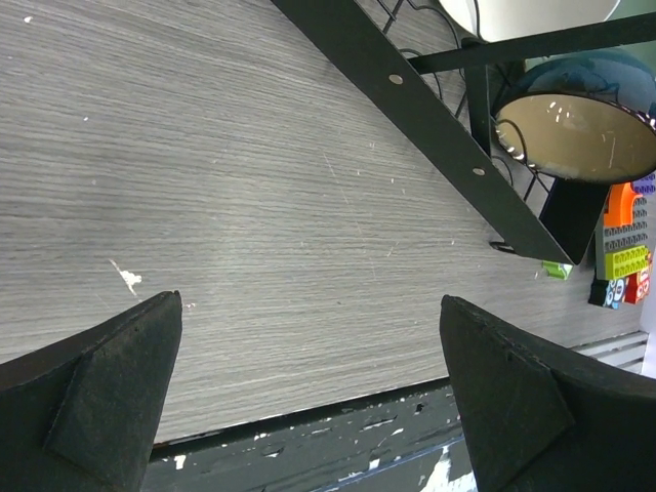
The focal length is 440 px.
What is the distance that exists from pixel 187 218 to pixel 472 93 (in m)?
0.259

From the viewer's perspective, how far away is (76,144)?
0.208 meters

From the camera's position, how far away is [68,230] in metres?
0.212

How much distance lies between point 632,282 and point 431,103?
0.537 metres

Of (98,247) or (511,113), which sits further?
(511,113)

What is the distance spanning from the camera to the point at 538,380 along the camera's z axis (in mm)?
83

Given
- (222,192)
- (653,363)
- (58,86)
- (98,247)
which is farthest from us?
(653,363)

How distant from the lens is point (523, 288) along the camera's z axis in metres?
0.480

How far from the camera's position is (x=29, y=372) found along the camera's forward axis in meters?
0.076

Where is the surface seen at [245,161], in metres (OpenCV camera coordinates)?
(-0.049, -0.050, 0.262)

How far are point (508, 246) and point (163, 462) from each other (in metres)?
0.343

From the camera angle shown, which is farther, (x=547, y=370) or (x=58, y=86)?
(x=58, y=86)

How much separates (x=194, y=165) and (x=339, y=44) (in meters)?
0.110

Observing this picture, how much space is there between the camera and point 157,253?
0.240 m

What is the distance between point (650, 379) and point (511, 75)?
1.160 feet

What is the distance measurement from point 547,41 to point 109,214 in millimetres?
216

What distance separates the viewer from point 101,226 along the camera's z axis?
22.1 cm

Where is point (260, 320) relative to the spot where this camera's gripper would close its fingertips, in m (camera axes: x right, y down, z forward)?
(-0.037, 0.029, 0.137)

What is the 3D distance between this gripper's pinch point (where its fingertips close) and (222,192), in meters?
0.131

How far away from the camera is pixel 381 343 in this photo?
0.359 metres

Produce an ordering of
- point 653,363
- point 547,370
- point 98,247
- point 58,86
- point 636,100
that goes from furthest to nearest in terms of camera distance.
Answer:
1. point 653,363
2. point 636,100
3. point 98,247
4. point 58,86
5. point 547,370

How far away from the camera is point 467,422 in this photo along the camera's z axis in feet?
0.395

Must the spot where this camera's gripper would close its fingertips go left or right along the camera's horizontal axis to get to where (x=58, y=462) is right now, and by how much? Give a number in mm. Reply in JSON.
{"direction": "left", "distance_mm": 41}

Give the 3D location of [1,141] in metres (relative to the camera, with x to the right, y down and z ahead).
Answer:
(-0.145, -0.046, 0.191)

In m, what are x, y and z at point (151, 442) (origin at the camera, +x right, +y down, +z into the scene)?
(-0.049, 0.054, 0.120)

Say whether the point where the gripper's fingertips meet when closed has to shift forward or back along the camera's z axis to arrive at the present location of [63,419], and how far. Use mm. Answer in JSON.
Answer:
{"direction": "back", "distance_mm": 72}
